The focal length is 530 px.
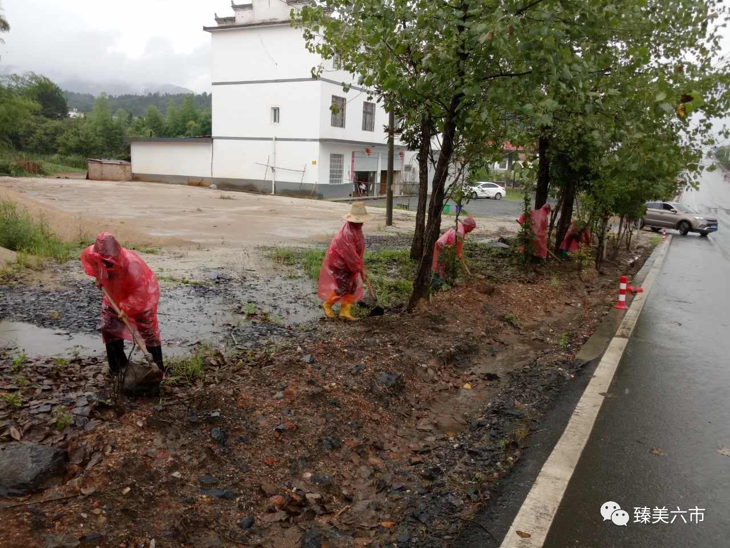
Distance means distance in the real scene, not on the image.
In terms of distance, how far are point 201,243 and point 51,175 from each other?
101 feet

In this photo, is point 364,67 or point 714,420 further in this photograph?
point 364,67

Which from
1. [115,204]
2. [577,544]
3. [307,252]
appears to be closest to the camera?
[577,544]

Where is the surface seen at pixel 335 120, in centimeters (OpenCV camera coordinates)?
(-178, -915, 3175)

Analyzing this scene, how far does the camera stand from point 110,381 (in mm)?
4555

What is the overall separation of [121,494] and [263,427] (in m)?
1.18

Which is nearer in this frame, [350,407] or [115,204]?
[350,407]

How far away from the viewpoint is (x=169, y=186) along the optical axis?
3114 centimetres

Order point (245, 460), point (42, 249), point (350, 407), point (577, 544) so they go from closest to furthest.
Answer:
point (577, 544) → point (245, 460) → point (350, 407) → point (42, 249)

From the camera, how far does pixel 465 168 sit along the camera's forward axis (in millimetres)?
8898

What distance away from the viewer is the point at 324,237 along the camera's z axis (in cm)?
1510

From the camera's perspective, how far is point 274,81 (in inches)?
1216

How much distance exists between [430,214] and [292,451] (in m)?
3.78

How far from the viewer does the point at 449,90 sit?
19.1 feet

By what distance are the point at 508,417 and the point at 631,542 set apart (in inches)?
69.1

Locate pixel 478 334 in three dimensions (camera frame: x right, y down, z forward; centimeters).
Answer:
(147, 79, 691)

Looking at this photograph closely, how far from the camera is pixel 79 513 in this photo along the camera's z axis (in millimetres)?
2783

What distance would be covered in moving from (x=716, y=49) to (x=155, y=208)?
17267 millimetres

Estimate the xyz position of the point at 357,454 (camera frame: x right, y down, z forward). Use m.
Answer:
(-0.06, 1.37, 4.07)

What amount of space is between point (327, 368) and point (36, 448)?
2453mm

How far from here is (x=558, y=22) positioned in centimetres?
495

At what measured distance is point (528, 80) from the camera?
531cm
